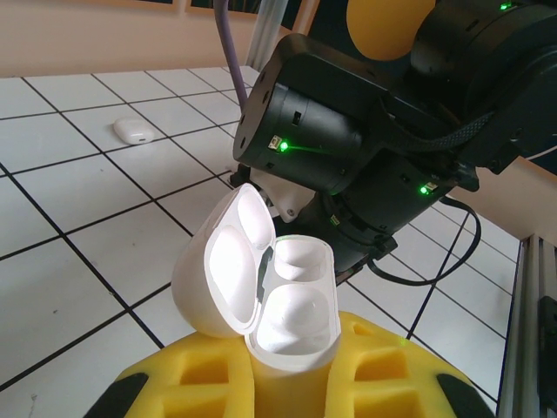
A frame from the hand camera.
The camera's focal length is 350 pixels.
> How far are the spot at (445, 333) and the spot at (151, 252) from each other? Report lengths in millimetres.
The direct distance between the spot at (445, 333) and the spot at (151, 252) works out to 328 millimetres.
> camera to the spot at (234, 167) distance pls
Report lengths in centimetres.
In this image, the depth of the spot at (234, 167) is roughly 48.9 centimetres.
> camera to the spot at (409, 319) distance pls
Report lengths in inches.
The spot at (409, 319) sits 15.0 inches from the camera.
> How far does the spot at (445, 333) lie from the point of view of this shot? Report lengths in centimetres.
Seen from the camera, the spot at (445, 333) lies at a depth of 38.3 centimetres.
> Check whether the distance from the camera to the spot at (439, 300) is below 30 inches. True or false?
true
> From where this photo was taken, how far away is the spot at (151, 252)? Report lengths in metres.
The spot at (151, 252) has a depth from the camera of 0.333 metres.
